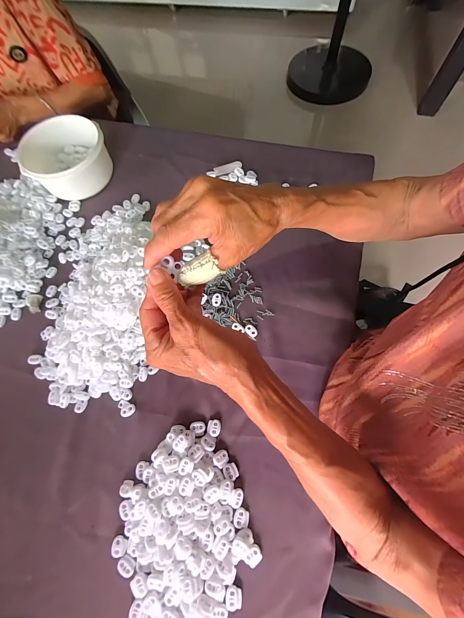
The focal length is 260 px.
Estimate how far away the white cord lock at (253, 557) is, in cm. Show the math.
Edges: (258, 546), (245, 564)
True size: about 2.7 cm
Size in the image = sqrt((258 - 245)^2 + (564 - 546)^2) = 22 px
Depth = focal length * true size / size in the image = 260 * 2.7 / 22 = 31.9 cm
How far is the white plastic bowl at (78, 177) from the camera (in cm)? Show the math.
Edges: (16, 159), (112, 160)
True size: about 19.2 cm
Size in the image = sqrt((112 - 16)^2 + (160 - 159)^2) = 96 px
Depth = focal length * true size / size in the image = 260 * 19.2 / 96 = 52.0 cm
